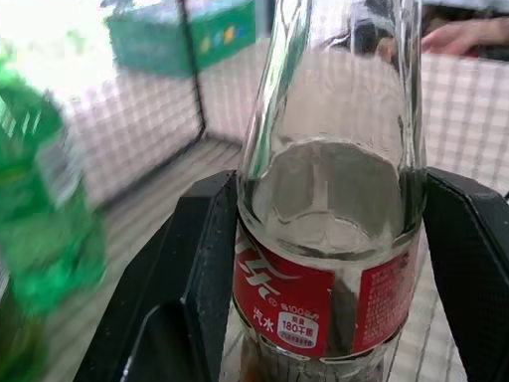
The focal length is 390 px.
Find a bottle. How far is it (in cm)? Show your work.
Pixel: (343, 276)
Edge pixels: (245, 145), (424, 153)
Apparent size = sqrt((424 - 245)^2 + (153 - 145)^2) = 179 px
Real size: about 4.0 cm
Depth = focal length * real size / apparent size = 390 * 4.0 / 179 = 8.7 cm
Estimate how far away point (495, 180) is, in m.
0.307
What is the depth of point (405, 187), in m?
0.084
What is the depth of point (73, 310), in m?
0.225
